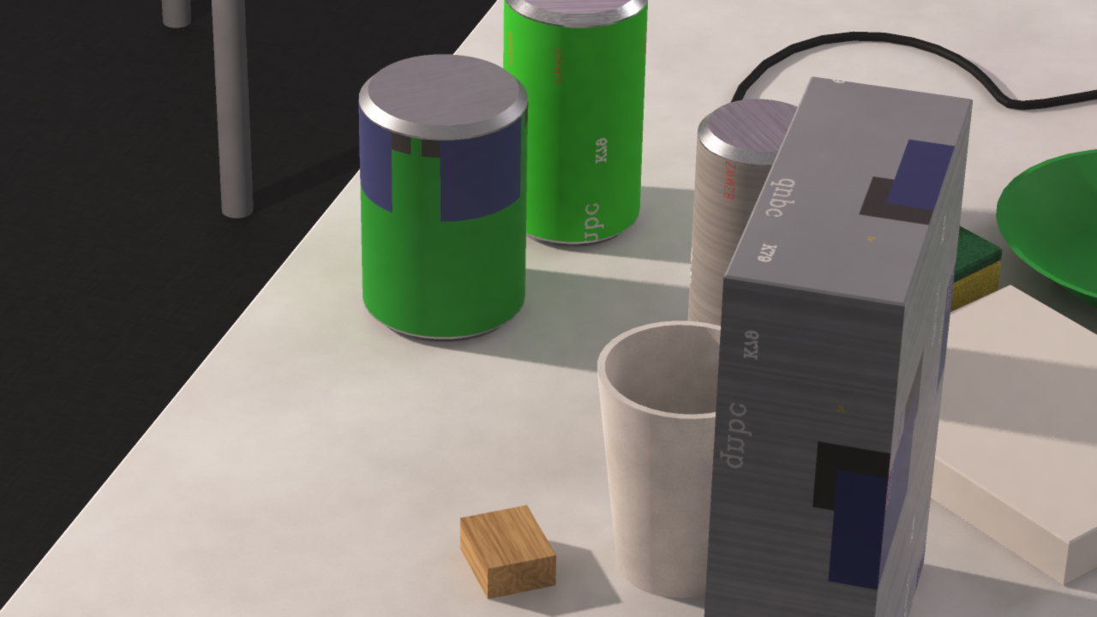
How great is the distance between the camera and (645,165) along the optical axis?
1.457m

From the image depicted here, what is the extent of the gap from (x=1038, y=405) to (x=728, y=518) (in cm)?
27.2

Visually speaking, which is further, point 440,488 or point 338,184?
point 338,184

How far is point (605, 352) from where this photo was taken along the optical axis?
1144mm

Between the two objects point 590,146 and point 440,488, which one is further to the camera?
point 590,146

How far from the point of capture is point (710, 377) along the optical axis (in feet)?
3.836

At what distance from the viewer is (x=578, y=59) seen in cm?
133.3

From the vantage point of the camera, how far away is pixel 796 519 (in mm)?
1009

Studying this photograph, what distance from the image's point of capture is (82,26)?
2927mm

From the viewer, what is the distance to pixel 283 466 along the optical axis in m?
1.236

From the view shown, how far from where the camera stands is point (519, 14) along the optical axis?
1334 millimetres

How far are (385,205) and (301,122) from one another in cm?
149.3

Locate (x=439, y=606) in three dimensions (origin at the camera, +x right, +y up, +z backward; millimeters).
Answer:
(-43, -117, -1158)

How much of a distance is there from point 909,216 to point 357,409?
348 millimetres

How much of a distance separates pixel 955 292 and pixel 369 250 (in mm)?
263

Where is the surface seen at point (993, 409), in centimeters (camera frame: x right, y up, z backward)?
(18.7, -4.2, -124.2)

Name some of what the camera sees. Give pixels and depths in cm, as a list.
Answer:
- can (443, 196): 127.4 cm
